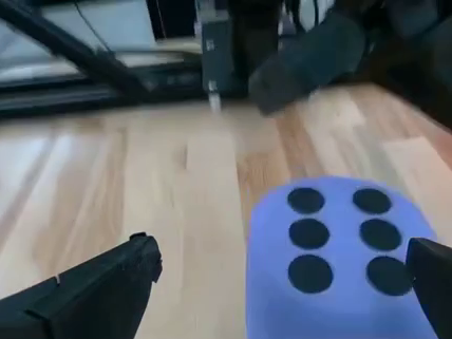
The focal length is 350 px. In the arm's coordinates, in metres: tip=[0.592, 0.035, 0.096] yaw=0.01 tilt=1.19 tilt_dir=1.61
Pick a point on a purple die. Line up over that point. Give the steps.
Purple die: pixel (342, 276)
Going straight down, the gripper lands at: (286, 292)
Offset right in the image ~ 0.021 m
Offset up in the image ~ 0.005 m
Image right, in the arm's axes = (cos(yaw), sin(yaw)) = (cos(0.01), sin(0.01)) = (1.000, 0.010)
Image up, in the arm's axes = (-sin(yaw), cos(yaw)) = (-0.010, 1.000)
Move = offset right * image right + offset up * image up = 0.021 * (1.000, 0.010) + 0.005 * (-0.010, 1.000) = (0.021, 0.005) m
Goal = tip + move = (0.592, 0.035) + (0.021, 0.005) = (0.613, 0.040) m
Distance to move = sqrt(0.021**2 + 0.005**2) = 0.022 m
Lined up already (within 0.02 m)? 0.022 >= 0.02, so no
